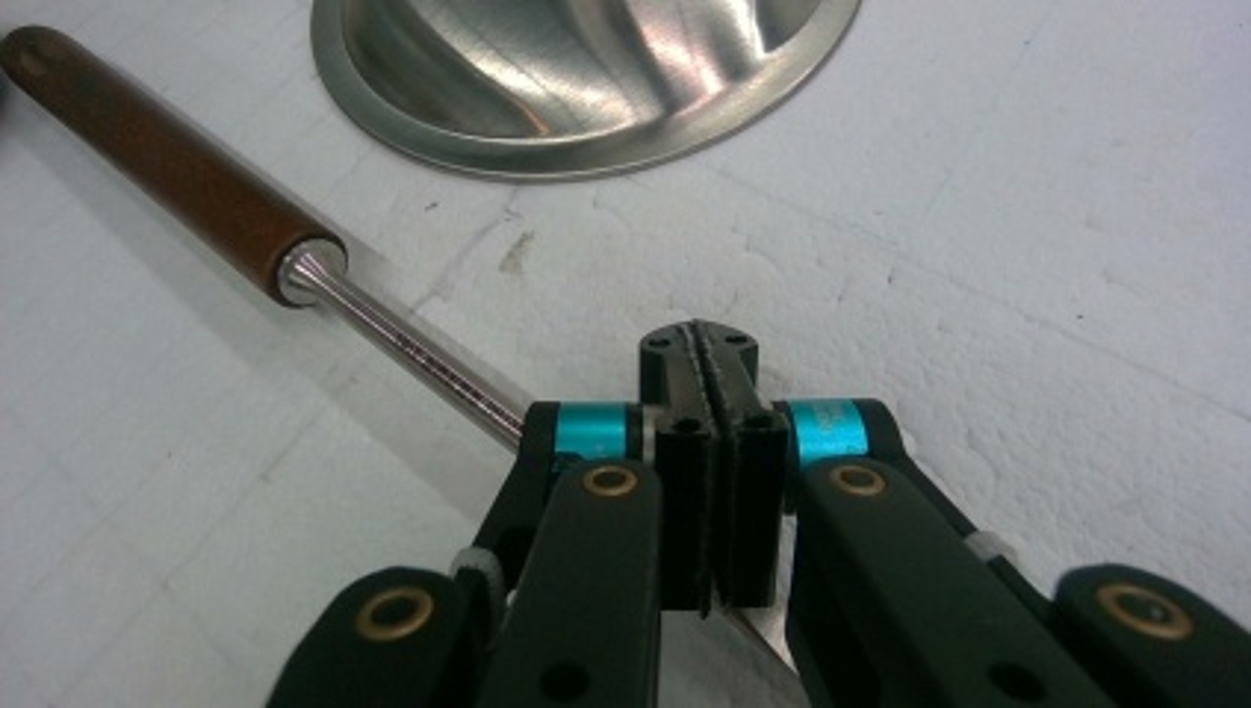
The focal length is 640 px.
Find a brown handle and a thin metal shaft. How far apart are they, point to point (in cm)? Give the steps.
Brown handle: pixel (246, 219), depth ≈ 13.0 cm
Thin metal shaft: pixel (314, 272), depth ≈ 13.0 cm
Offset across the image ≈ 1.8 cm
Depth offset = 13.0 − 13.0 = 0.0 cm
Distance = √(offset across the image² + depth offset²) = √(1.8² + 0.0²) = 1.8 cm
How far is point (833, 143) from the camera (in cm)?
13.4
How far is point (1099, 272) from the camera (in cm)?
11.4
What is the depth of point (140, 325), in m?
0.138
